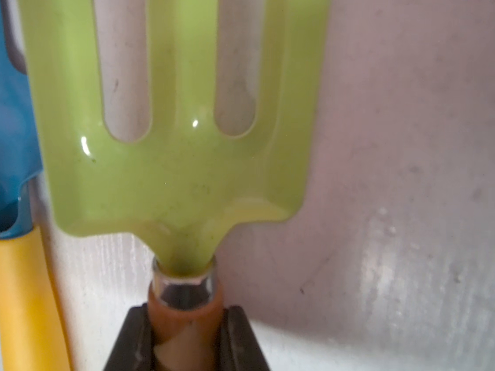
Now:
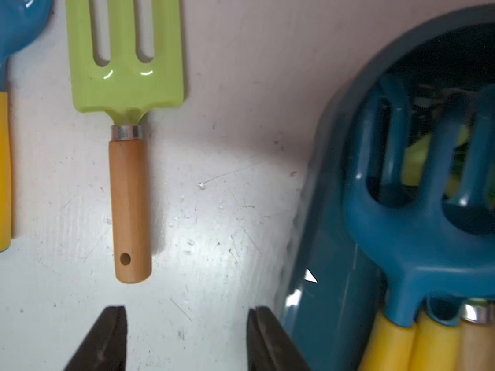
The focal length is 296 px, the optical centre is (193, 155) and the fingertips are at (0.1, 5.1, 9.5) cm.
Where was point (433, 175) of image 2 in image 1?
out of view
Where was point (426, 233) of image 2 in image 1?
out of view
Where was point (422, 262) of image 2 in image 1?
out of view
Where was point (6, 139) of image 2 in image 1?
[50, 299]
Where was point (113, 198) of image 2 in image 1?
out of view
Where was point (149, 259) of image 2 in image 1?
out of view
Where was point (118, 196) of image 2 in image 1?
out of view
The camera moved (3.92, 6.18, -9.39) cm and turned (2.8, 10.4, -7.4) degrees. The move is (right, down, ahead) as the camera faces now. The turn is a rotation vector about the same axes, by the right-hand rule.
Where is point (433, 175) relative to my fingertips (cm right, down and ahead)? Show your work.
In image 1: out of view, so can't triangulate
Depth ≈ 12.4 cm
Right of the camera = (x - centre x) × depth / focal length = (433 - 193) × 12.4 / 296 = 10.1 cm
Down from the camera = (y - centre y) × depth / focal length = (175 - 155) × 12.4 / 296 = 0.8 cm
From the fingertips = (right, down, depth) - fingertips = (10.1, 0.8, 12.4) - (0.1, 5.1, 9.5) = (10.0, -4.3, 2.9) cm
If I closed now, would that point be between the fingertips? no
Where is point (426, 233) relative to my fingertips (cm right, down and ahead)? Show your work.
In image 1: out of view, so can't triangulate
Depth ≈ 12.8 cm
Right of the camera ≈ 10.1 cm
Down from the camera ≈ 3.2 cm
From the fingertips = (right, down, depth) - fingertips = (10.1, 3.2, 12.8) - (0.1, 5.1, 9.5) = (10.0, -1.9, 3.3) cm
If I closed now, would that point be between the fingertips? no
